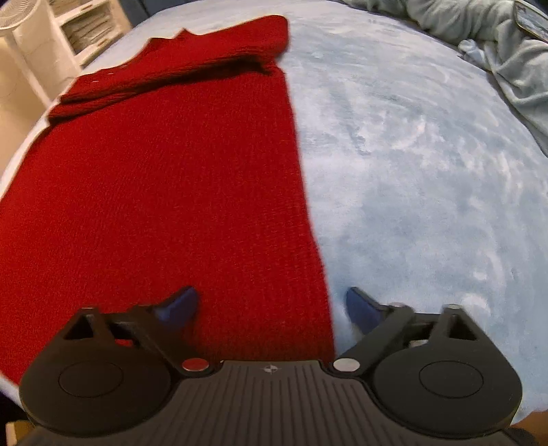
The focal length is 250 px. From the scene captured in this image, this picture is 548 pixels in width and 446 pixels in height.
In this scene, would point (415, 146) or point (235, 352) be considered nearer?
point (235, 352)

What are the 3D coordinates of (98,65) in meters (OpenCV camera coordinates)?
(-0.537, -0.511, 0.526)

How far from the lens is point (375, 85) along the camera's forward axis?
0.247 meters

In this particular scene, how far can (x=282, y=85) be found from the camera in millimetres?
259

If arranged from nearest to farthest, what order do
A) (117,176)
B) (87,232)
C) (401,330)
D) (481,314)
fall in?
(401,330), (481,314), (87,232), (117,176)

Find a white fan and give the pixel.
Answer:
[20, 20]

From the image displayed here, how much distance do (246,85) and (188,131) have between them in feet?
0.302

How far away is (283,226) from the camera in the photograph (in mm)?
170

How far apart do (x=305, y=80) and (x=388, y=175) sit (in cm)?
16.6

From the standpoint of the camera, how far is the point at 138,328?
74 mm

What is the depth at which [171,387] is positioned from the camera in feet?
0.159

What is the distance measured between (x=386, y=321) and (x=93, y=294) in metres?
0.192

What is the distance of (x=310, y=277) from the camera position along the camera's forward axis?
0.150 m

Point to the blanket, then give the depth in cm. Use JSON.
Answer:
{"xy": [427, 191], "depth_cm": 17.1}

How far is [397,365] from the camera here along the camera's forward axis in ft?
0.176

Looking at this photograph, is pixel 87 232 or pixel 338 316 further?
pixel 87 232

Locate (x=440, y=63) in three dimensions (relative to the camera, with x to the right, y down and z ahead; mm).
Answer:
(266, -267, 277)

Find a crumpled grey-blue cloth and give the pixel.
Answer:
(480, 41)

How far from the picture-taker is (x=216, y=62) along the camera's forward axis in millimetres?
270

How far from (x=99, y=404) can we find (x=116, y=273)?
151mm
